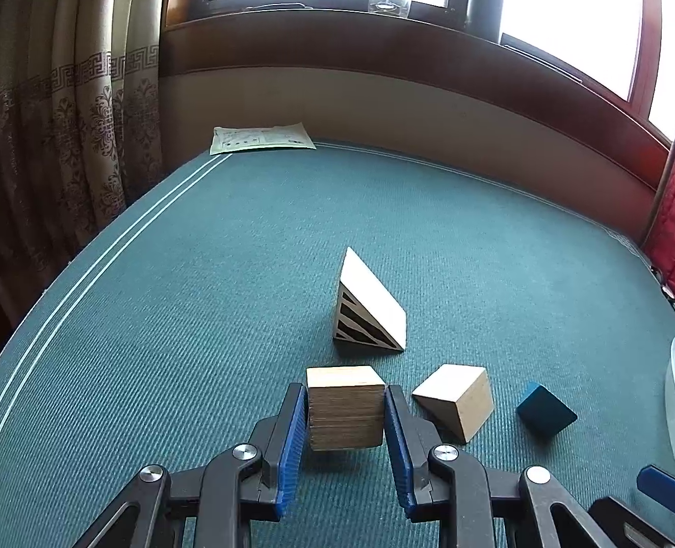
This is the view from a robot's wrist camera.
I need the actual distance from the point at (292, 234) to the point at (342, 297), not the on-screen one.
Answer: Measured in 3D, the distance from the point at (292, 234) to the point at (342, 297) is 11.0 centimetres.
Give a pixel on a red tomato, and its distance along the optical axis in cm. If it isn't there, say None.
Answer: None
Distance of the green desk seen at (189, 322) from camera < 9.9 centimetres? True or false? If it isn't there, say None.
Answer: False.
